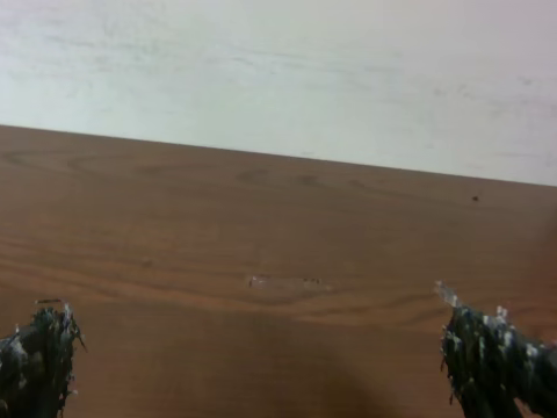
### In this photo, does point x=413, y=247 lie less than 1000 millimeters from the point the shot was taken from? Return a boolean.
true

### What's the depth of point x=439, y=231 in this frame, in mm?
I'd estimate 492 millimeters.

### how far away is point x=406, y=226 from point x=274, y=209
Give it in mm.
I get 170 millimeters.

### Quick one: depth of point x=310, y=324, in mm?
325 millimeters, roughly.

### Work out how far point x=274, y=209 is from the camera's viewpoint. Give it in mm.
479 millimeters or so.

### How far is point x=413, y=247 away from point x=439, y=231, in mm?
Around 63 millimeters, point to point.

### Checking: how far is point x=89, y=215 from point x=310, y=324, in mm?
Estimated: 268 millimeters.

